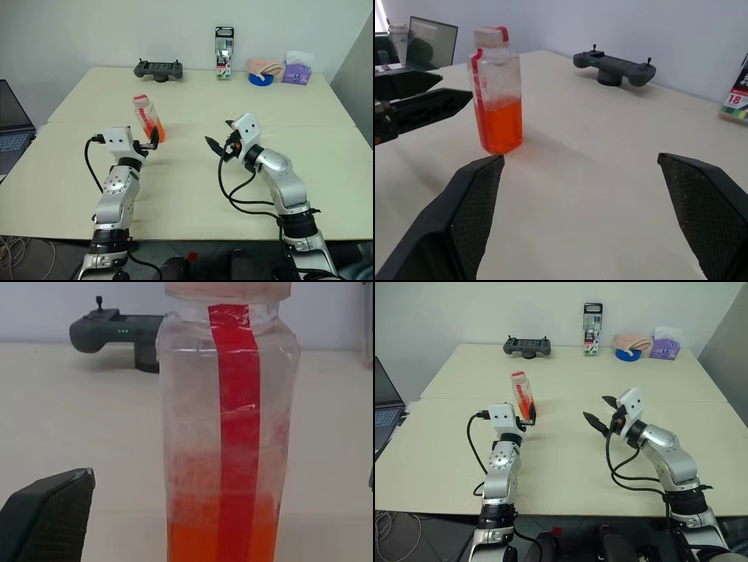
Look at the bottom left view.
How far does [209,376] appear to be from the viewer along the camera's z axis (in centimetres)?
12.7

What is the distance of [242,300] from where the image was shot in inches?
4.94

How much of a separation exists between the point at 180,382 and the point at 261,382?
0.024 metres

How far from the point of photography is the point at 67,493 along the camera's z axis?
0.084 meters

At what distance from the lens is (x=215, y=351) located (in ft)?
0.409

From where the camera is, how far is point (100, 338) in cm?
48.0

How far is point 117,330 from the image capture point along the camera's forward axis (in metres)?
0.480

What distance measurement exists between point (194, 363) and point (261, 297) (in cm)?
2.8

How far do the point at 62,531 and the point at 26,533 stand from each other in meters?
0.013

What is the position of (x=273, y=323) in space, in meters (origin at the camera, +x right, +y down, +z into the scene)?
(0.027, -0.030, 0.131)

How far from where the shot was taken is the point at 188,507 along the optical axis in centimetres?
14.2

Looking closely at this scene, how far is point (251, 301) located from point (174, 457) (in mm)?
54

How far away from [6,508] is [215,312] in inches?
3.26

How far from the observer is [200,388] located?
0.422 feet

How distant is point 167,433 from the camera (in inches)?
5.44

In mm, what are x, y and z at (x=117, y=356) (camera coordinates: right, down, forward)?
(-89, -83, 552)

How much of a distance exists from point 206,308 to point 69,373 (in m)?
0.399

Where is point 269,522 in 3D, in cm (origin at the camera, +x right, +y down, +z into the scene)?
(2.9, 3.6, 14.6)
